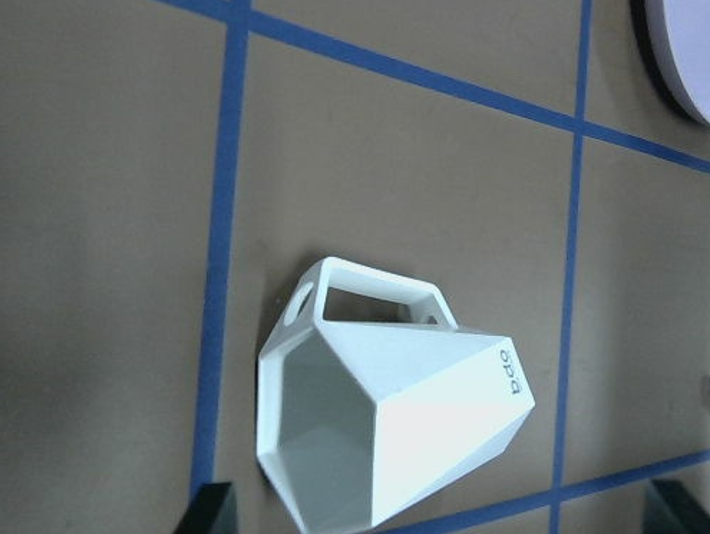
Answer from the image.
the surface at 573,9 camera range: 40.7 cm.
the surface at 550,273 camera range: 40.6 cm.
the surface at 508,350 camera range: 30.5 cm.
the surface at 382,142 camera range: 32.2 cm.
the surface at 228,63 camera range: 27.3 cm.
